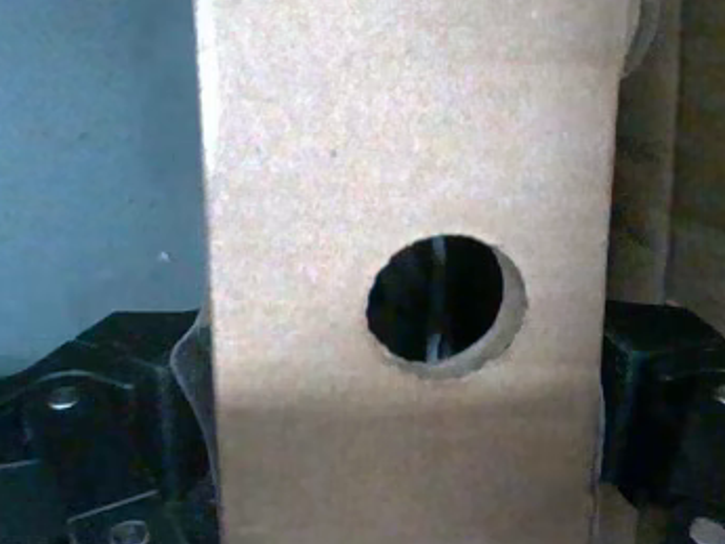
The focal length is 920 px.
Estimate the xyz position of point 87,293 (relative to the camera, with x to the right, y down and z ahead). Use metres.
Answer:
(-0.080, 0.006, 0.266)

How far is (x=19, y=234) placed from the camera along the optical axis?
257 mm

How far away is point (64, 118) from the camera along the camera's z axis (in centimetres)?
24.9

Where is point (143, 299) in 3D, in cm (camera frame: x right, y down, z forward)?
(-6.4, 0.8, 27.0)

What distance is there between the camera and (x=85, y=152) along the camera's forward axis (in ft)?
0.828

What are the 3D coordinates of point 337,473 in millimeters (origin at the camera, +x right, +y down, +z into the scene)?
(-3, 27, 124)

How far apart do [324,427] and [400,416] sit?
1.0 centimetres

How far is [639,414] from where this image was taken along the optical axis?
12.7cm

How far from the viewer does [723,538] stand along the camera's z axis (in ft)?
0.299

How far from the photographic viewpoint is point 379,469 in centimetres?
12.4

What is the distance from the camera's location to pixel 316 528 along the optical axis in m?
0.125

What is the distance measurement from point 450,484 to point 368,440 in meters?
0.013

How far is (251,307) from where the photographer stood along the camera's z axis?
11.8 centimetres

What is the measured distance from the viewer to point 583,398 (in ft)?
0.412
